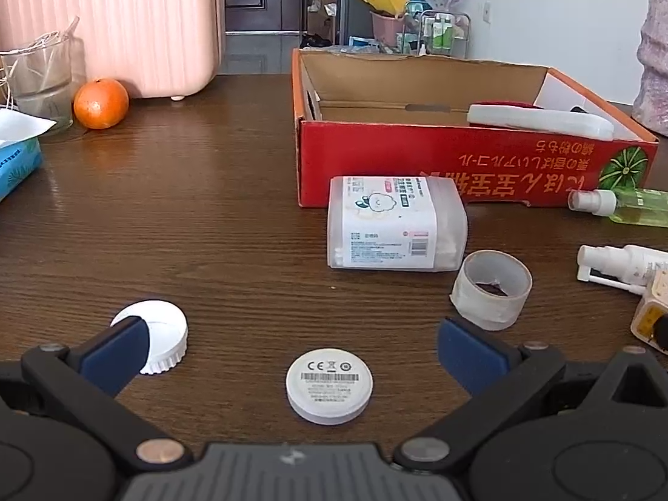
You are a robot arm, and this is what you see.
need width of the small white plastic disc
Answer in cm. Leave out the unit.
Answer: 4.1
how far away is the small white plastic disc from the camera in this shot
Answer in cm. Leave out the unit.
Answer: 19.8
